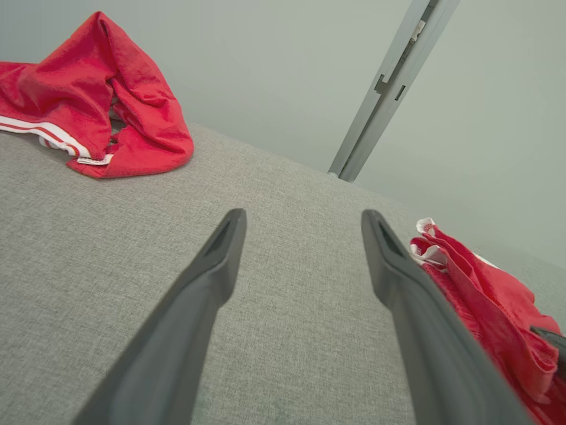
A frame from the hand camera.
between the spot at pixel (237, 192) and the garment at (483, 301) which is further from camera the spot at pixel (237, 192)
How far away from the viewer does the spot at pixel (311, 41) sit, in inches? about 22.7 in
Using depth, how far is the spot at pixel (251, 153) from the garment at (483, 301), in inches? about 12.5 in
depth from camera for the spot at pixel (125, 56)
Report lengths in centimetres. about 29.9 cm
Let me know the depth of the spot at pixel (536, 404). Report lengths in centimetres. about 18.1 cm
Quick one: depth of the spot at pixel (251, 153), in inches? about 16.0 in
